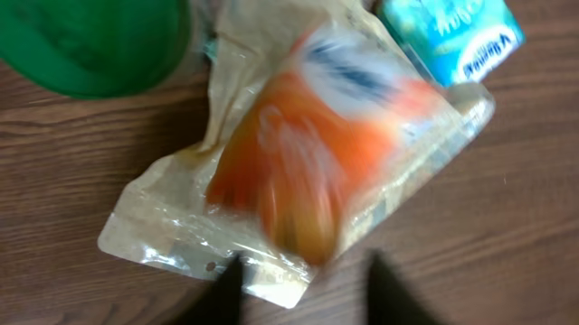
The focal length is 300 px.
1. If a detector's box slid from the teal packet at (457, 36) onto the green cap at (97, 49) by mistake, did it slide left or right?
(a) left
(b) right
a
2. In a horizontally flipped print of this photo, which half, left or right, should you tell a friend to check for the teal packet at (457, 36)?
(a) left
(b) right
a
3. If the green cap at (97, 49) and the teal packet at (457, 36) were lined up directly in front of the lens without changing how far each is from it, which would stay fully visible, the green cap at (97, 49) or the teal packet at (457, 36)?
(a) the green cap
(b) the teal packet
a
4. Starting from the centre of the picture, which direction leads toward the green cap at (97, 49), right or left?
(a) right
(b) left
b
5. Using a camera frame where z increases straight out from the lens, is the z value of the green cap at (97, 49) larger than that of the teal packet at (457, 36)?
(a) yes
(b) no
b
